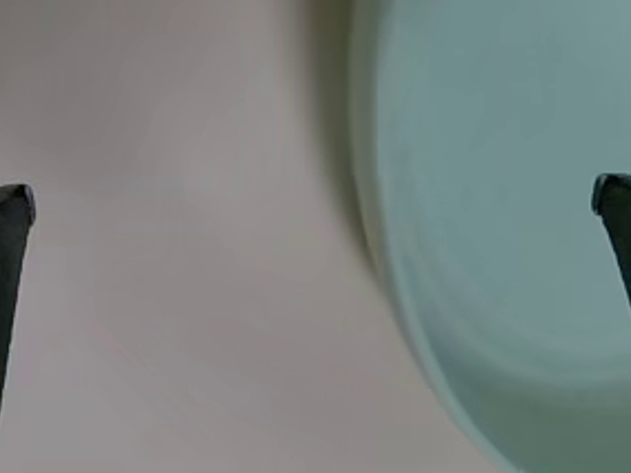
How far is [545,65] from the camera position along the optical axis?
0.168m

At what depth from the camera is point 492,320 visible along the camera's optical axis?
0.178 m

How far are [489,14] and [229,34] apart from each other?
0.159ft

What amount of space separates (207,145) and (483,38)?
0.176 ft

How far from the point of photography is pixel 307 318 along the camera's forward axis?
15.9 centimetres

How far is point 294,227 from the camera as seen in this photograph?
152 millimetres

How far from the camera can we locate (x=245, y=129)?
14.1 centimetres

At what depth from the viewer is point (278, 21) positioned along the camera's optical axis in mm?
139

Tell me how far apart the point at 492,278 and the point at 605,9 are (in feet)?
0.189

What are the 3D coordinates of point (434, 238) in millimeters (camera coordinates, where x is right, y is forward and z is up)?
(21, 162, 0)

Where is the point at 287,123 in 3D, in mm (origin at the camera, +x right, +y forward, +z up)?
(-5, 146, 19)

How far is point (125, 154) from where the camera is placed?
0.424 feet

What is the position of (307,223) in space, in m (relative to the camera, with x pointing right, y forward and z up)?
(-0.001, 0.154, 0.002)

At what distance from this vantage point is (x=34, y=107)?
0.392 feet

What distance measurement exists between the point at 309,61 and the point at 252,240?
0.032 meters

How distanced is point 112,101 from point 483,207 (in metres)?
0.075

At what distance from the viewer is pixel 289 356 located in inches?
6.24
